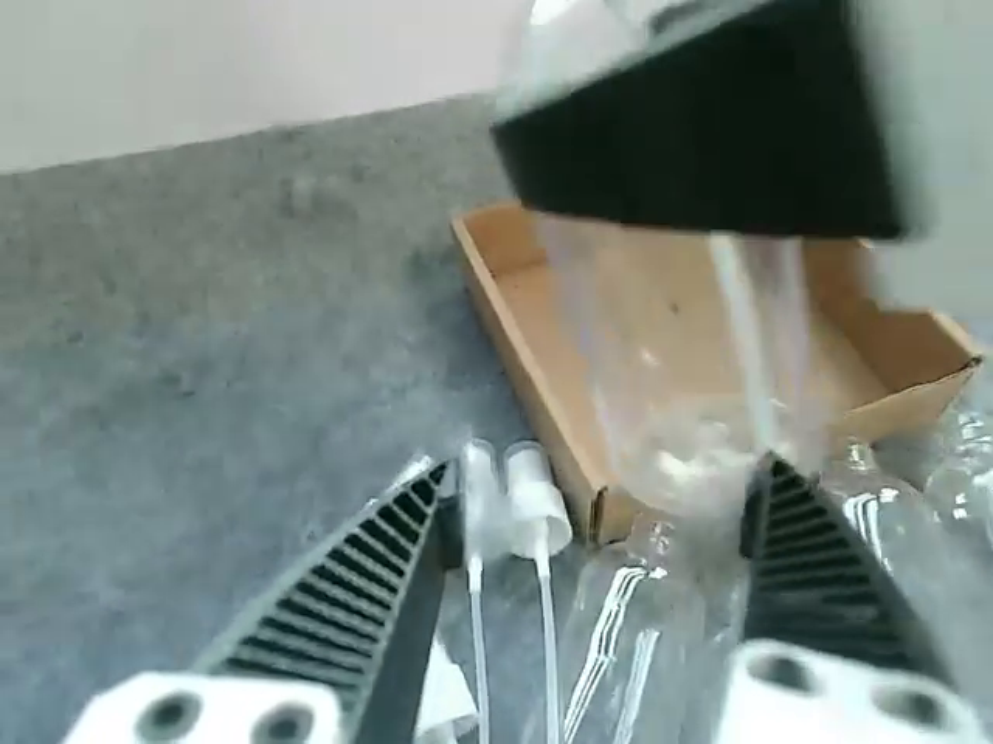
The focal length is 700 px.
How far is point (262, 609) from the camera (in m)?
0.09
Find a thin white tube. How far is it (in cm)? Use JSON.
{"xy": [481, 690], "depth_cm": 22.9}
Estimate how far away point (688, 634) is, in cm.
23.5
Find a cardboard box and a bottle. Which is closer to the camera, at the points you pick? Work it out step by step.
Cardboard box: pixel (891, 371), depth ≈ 28.7 cm
Bottle: pixel (632, 634), depth ≈ 23.7 cm
Compare the depths: 23.7 < 28.7
Answer: bottle
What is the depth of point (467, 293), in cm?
33.4
